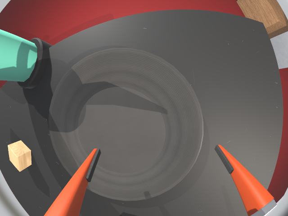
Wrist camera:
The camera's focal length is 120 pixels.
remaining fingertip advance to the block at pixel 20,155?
Estimated 0.7 cm.
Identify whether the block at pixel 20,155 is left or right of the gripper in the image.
Left.
